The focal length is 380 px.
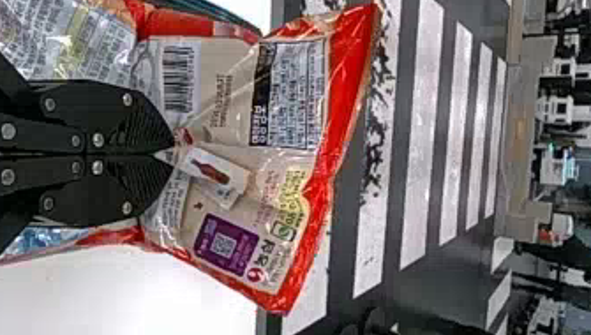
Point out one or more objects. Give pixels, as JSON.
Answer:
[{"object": "snack bag", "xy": [237, 94]}]

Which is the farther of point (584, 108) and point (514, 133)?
point (584, 108)

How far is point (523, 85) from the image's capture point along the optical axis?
20.368 ft

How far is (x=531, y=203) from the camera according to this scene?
706.3 centimetres

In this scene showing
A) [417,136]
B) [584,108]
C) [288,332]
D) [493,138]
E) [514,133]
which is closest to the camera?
[288,332]

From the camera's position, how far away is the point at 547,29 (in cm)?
591.5

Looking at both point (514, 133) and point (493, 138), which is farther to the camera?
point (514, 133)

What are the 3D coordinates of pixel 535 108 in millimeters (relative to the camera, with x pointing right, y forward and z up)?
(4391, 6948, 1085)

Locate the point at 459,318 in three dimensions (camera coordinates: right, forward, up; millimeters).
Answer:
(2031, 4795, -1870)

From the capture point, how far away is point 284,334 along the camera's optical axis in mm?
2024

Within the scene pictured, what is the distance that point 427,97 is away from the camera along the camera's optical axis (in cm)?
325.2

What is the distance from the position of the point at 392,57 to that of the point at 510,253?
627.9cm

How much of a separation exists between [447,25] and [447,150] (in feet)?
3.885

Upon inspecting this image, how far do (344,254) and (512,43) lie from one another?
4.759 meters

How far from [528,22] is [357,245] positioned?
517.5 cm

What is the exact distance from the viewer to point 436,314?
13.321 ft

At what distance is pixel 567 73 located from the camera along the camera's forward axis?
7353 mm

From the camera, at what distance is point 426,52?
3130 mm
